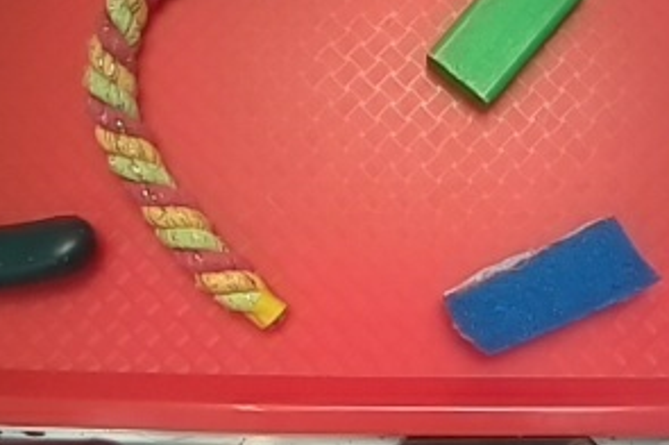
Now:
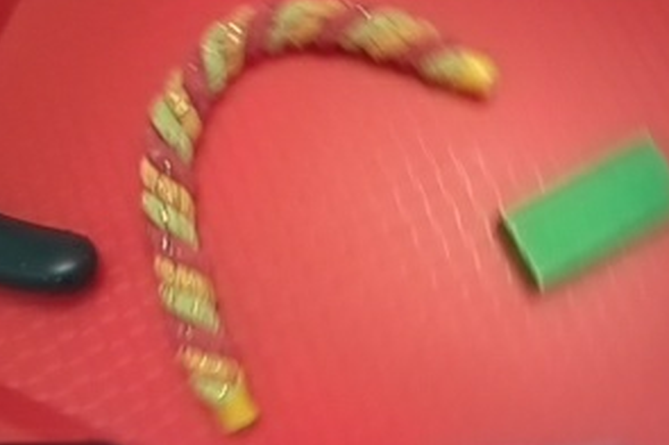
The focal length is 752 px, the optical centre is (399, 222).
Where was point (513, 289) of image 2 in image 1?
[461, 112]
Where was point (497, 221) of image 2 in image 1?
[427, 61]
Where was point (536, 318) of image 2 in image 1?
[490, 129]
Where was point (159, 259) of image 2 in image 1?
[147, 209]
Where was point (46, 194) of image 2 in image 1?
[23, 193]
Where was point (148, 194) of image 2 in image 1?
[113, 156]
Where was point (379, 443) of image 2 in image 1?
[399, 290]
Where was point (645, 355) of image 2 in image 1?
[598, 129]
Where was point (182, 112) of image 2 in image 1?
[113, 73]
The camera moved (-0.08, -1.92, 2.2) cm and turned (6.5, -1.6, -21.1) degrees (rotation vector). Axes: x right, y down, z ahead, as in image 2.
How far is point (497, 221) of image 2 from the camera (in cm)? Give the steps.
Same point in image 1: (427, 61)
Lens distortion: small
Corrected for the turn = (427, 61) rotated by (-6.5, 1.6, 21.1) degrees = (487, 171)
Shift in y = 171 − 221 = -50 px
Pixels from centre = 171 − 222 = -51 px
Depth = (focal length × move down − pixels from centre × move ahead) ÷ shift = (752 × (-1.92) − (-51) × 2.2) ÷ (-50) = (-1443.84 − (-112.2)) ÷ (-50) = -1331.64 ÷ (-50) = 26.6 cm
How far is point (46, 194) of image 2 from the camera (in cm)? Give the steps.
Same point in image 1: (23, 193)
Lens distortion: small
Corrected for the turn = (23, 193) rotated by (-6.5, 1.6, 21.1) degrees = (71, 149)
Shift in y = 149 − 194 = -45 px
Pixels from centre = 149 − 222 = -73 px
Depth = (focal length × move down − pixels from centre × move ahead) ÷ shift = (752 × (-1.92) − (-73) × 2.2) ÷ (-45) = (-1443.84 − (-160.6)) ÷ (-45) = -1283.24 ÷ (-45) = 28.5 cm
